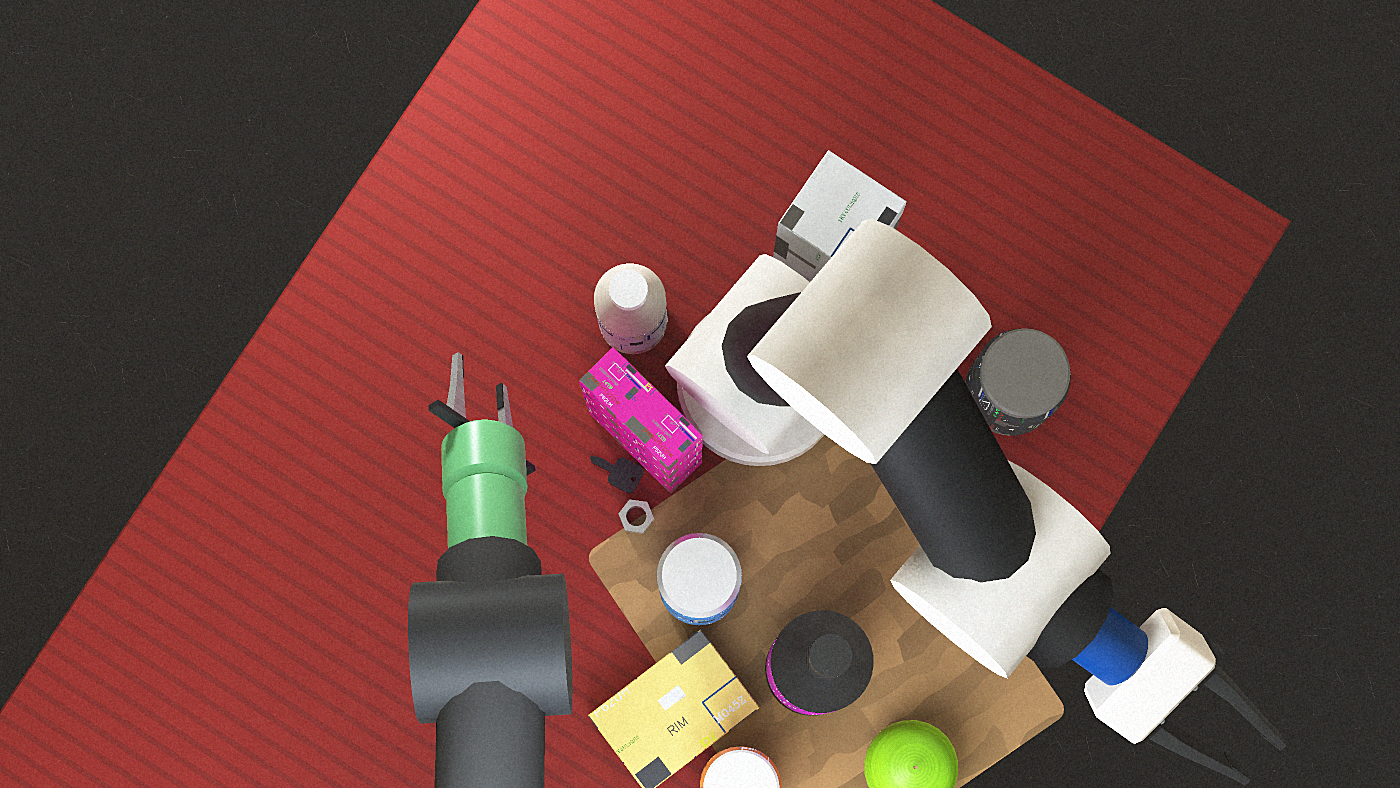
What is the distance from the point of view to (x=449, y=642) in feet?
5.59

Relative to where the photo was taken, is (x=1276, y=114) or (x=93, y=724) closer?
(x=93, y=724)

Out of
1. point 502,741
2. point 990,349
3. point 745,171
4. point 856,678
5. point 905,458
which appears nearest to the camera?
point 905,458

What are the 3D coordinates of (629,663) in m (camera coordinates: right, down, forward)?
(-0.058, 0.221, 2.043)

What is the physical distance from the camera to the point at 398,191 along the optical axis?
2099 millimetres

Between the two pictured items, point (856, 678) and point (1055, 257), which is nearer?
point (856, 678)

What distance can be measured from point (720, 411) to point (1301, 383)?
3.984ft

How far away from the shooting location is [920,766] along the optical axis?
6.441 ft

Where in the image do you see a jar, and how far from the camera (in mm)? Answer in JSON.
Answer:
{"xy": [1019, 380], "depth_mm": 1971}

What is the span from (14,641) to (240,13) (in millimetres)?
782

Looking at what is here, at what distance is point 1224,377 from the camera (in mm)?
2905

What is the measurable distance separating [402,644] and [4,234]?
112.2 cm

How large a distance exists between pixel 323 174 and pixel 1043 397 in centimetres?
123.2

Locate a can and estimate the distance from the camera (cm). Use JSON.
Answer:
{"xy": [699, 578], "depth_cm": 193.1}

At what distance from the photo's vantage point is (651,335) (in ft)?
6.62

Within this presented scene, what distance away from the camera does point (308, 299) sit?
2086 millimetres

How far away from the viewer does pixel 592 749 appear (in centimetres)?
203.4

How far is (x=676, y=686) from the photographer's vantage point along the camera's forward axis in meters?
2.00

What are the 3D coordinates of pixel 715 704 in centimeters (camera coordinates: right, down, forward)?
(1.2, 24.8, 199.3)
